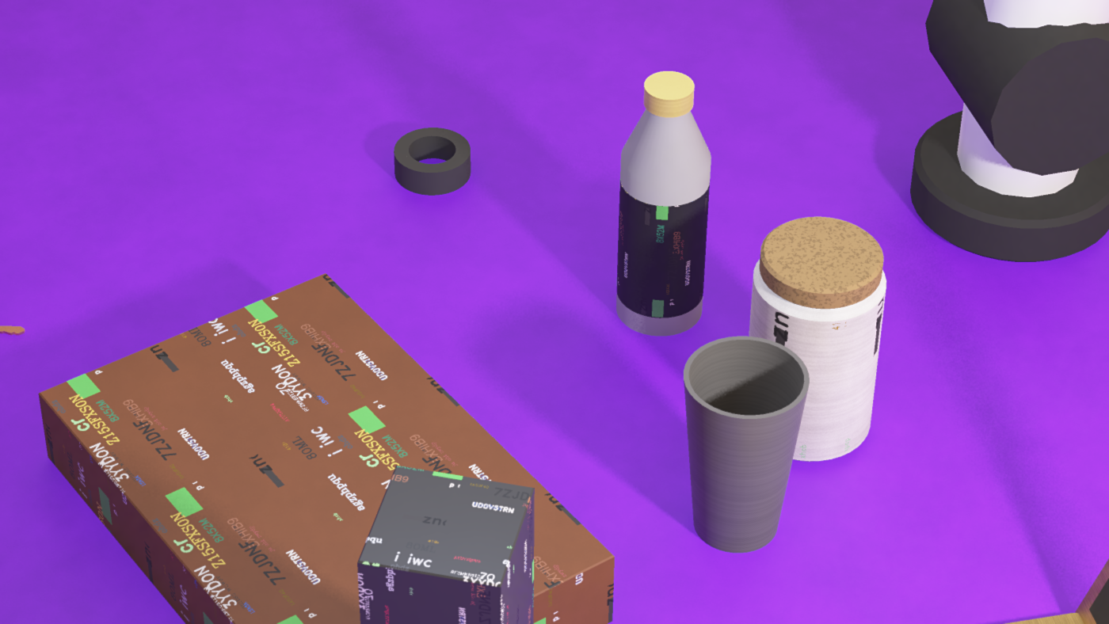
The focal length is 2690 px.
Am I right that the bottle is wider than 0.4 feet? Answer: no
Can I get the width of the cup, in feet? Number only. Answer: 0.2
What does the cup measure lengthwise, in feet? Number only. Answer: 0.4
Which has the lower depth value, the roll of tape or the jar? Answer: jar
